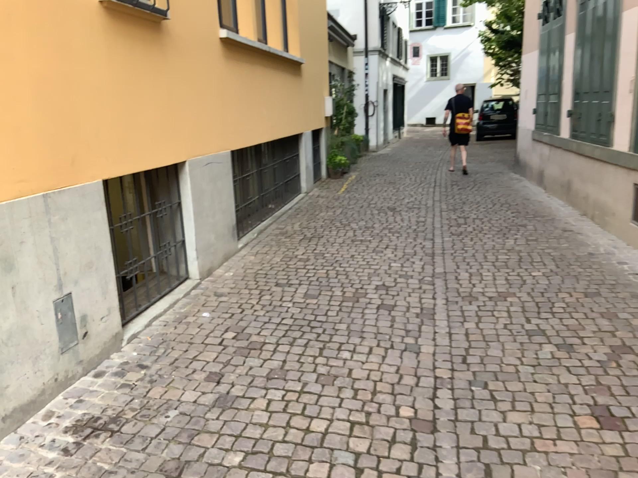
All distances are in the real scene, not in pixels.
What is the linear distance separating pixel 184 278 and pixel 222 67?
1974mm

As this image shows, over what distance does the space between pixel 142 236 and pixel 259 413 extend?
67.7 inches

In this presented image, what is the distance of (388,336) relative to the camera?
344 centimetres

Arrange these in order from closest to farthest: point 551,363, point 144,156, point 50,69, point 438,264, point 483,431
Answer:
point 483,431 → point 50,69 → point 551,363 → point 144,156 → point 438,264

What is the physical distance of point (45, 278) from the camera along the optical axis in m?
2.65

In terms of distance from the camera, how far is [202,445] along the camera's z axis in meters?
2.36

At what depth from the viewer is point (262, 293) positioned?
13.8 ft

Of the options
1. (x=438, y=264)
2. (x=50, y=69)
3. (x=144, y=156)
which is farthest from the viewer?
(x=438, y=264)

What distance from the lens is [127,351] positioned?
3244 millimetres

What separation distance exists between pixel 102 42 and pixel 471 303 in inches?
118

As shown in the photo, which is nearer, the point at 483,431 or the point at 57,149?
the point at 483,431

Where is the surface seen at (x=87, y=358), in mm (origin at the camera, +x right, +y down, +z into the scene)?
(-1263, 666, 2982)

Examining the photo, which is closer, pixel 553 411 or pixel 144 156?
pixel 553 411

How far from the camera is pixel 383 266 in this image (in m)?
4.87

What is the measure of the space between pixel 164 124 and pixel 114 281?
125 centimetres

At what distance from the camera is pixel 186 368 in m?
3.05

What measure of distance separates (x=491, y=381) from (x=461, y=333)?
0.61 meters

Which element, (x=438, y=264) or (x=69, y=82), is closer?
(x=69, y=82)

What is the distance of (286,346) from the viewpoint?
3311mm

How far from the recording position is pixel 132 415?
2.59 metres

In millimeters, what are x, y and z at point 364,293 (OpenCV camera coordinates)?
(394, 428, 4191)

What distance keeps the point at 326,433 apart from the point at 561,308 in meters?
2.14

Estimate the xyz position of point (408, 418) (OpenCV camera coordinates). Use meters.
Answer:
(0.46, 0.86, 2.56)
